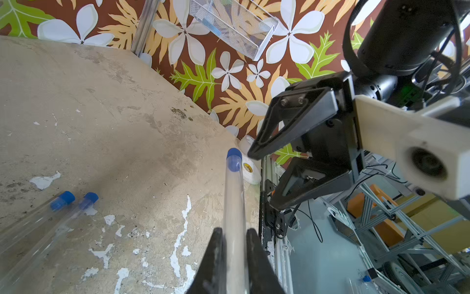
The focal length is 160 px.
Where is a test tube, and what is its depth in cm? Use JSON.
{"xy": [234, 227], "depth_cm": 9.3}
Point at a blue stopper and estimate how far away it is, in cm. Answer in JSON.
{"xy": [90, 196], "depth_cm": 23.8}
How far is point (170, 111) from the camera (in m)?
0.55
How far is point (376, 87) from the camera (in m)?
0.18
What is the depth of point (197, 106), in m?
0.71
